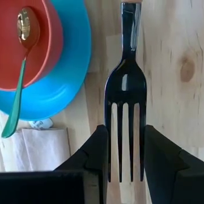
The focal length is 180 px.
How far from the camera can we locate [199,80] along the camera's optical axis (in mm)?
231

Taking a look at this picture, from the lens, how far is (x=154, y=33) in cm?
24.3

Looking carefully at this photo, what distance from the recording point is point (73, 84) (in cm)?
28.2

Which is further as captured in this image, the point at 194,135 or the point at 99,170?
the point at 194,135

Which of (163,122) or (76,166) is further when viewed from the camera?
(163,122)

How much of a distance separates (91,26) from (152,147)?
0.773ft

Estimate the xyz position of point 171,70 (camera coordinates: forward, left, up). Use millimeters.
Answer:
(242, -94, 43)

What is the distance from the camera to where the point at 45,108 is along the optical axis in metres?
0.313

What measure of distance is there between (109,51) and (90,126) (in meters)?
0.125

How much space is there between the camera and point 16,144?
369 mm

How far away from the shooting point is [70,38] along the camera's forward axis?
27.5 centimetres

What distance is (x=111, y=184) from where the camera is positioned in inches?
12.58

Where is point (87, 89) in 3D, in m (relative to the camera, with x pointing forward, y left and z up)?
(0.298, 0.022, 0.020)

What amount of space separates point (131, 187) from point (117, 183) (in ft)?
0.076

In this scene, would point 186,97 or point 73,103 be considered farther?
point 73,103

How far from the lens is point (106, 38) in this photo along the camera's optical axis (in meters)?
0.270

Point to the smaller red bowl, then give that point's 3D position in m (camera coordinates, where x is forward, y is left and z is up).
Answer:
[8,42], at (0.301, 0.150, 0.095)
